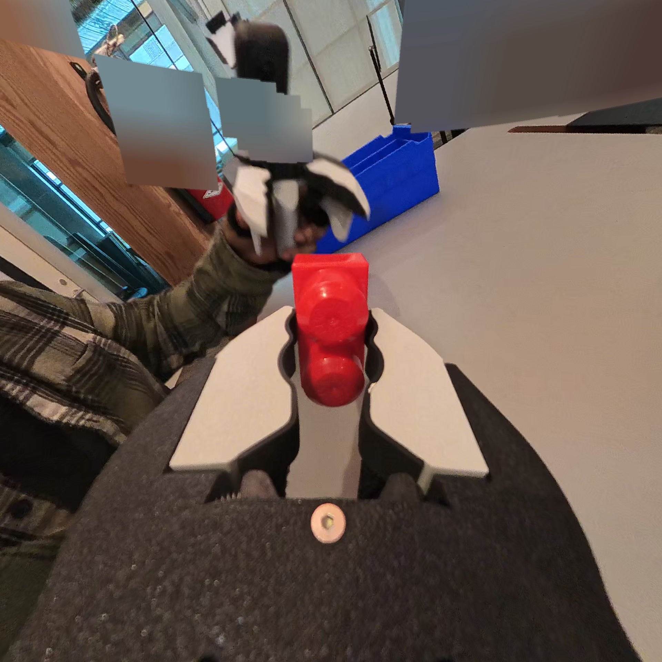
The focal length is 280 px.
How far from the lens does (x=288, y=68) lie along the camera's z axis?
0.770ft

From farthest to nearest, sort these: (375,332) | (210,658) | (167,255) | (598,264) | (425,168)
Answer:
(167,255) > (425,168) > (598,264) > (375,332) > (210,658)

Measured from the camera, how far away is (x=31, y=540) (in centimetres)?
19.8

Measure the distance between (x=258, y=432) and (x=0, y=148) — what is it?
190.70 inches

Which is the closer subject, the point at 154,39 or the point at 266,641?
the point at 266,641

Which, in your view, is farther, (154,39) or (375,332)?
(154,39)

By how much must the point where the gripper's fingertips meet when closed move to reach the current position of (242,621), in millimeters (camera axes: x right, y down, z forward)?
(-12, 50, -105)

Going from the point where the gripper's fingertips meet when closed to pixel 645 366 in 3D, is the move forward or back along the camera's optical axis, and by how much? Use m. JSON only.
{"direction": "forward", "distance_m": 0.034}

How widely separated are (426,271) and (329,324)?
0.299 meters

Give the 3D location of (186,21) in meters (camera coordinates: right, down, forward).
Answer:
(-1.720, -3.667, 3.295)

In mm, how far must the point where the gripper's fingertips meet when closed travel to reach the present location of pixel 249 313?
306

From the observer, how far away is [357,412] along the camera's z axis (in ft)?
0.865

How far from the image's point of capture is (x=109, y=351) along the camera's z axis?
359 millimetres

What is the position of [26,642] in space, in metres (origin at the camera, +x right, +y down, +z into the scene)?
(-0.043, 0.044, 0.039)

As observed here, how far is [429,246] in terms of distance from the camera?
0.398 meters

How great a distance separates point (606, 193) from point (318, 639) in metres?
0.437

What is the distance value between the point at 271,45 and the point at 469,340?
29.4 cm

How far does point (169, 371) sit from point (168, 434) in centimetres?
46.6

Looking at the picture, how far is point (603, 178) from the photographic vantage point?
31.7cm

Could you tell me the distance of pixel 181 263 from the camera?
76.8 cm

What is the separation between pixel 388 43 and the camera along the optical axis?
386.4 centimetres

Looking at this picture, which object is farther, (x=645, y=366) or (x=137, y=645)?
(x=645, y=366)

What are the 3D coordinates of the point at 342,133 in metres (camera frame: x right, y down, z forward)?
(0.183, -3.035, 4.278)

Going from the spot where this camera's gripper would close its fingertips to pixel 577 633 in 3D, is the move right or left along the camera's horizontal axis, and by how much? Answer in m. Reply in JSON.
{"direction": "right", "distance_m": 0.034}

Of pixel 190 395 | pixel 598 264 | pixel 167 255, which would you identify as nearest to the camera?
pixel 190 395

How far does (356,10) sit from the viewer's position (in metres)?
3.651

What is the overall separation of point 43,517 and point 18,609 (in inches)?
2.27
